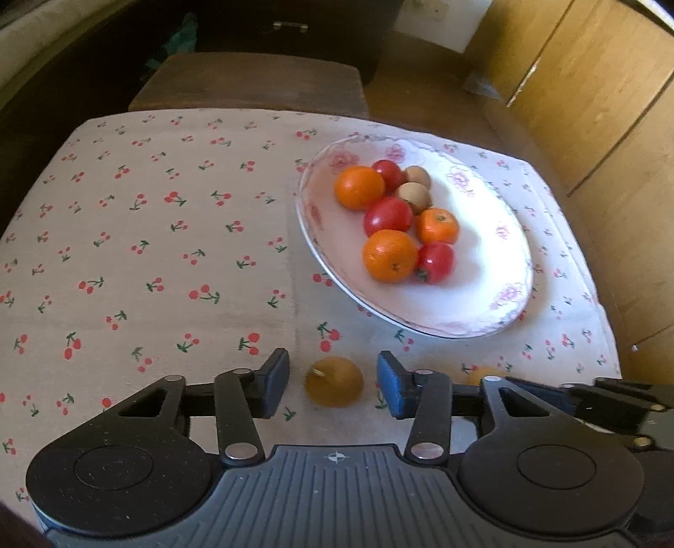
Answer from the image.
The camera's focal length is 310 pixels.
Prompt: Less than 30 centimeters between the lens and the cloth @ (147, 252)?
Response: yes

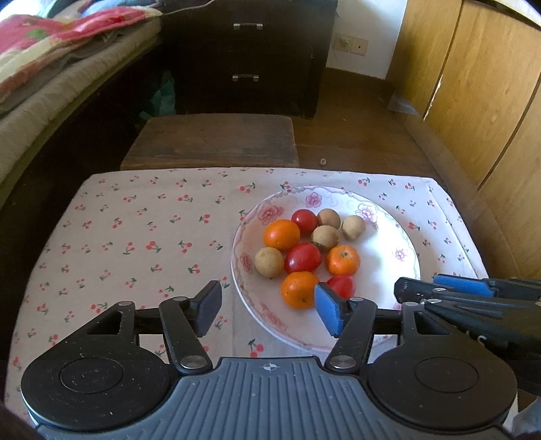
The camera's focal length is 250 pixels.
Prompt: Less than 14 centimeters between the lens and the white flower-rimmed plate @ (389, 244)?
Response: no

